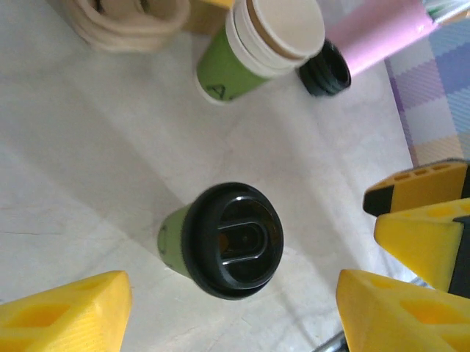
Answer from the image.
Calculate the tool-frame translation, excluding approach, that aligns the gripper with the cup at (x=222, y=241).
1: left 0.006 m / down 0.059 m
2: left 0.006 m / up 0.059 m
1
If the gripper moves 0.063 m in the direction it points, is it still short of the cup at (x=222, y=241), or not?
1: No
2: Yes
2
